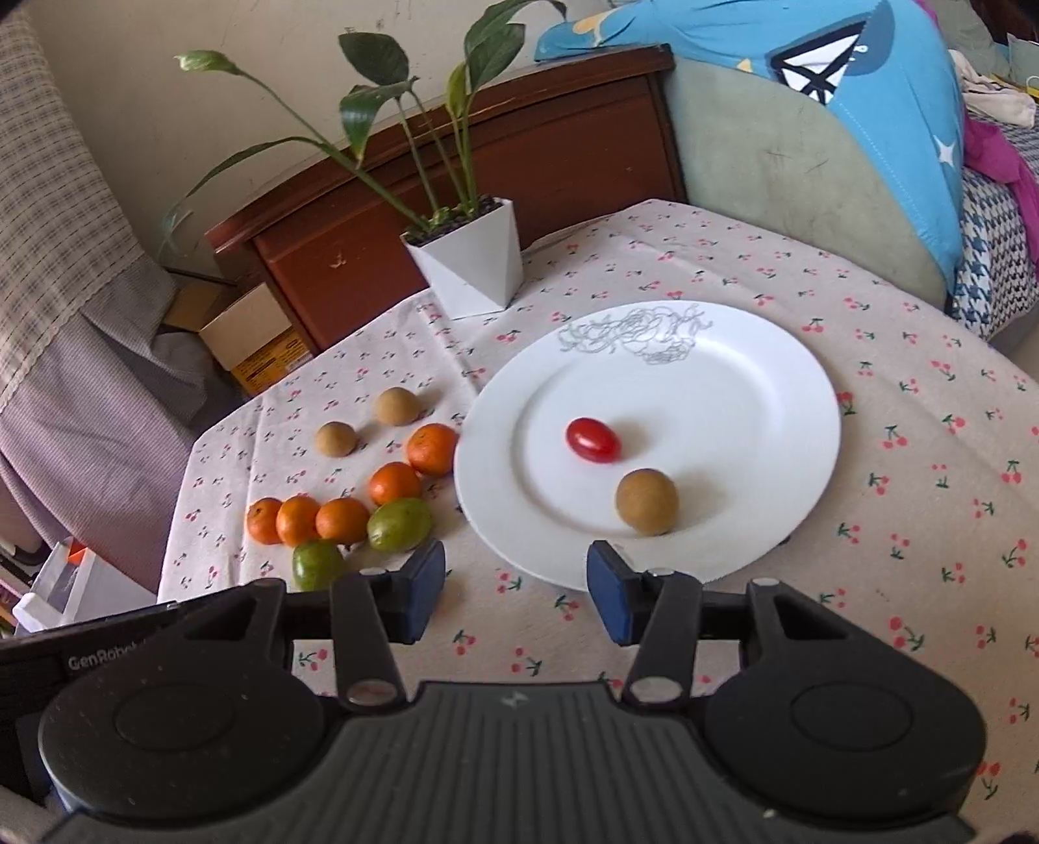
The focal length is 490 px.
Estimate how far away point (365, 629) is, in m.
0.072
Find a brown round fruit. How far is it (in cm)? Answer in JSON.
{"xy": [646, 500], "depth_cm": 18.9}
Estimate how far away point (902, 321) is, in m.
0.224
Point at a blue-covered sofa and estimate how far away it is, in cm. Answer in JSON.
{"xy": [844, 129], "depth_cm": 24.2}
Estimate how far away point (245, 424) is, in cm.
41.8
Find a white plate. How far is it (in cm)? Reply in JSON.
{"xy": [747, 362], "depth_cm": 24.8}
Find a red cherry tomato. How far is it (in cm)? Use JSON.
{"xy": [591, 439], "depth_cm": 23.2}
